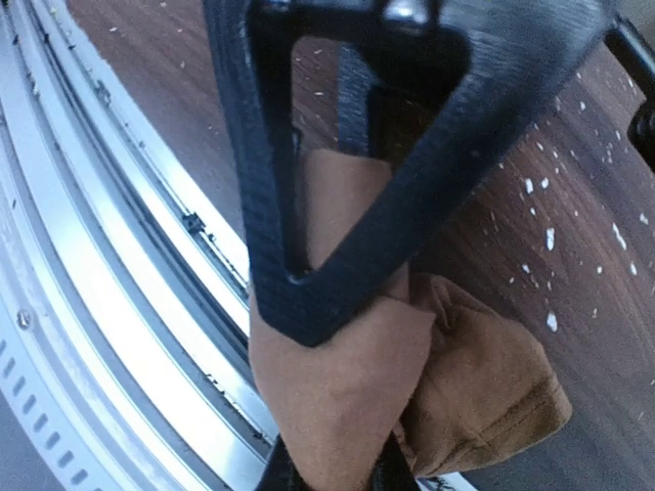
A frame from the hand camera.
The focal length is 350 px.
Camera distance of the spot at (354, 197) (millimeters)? 70 mm
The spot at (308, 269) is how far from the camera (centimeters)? 6.9 cm
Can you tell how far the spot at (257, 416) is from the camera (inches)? 4.6 in
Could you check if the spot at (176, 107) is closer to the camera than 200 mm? Yes
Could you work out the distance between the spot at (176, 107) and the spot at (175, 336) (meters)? 0.094 m
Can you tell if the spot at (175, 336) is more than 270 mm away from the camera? No
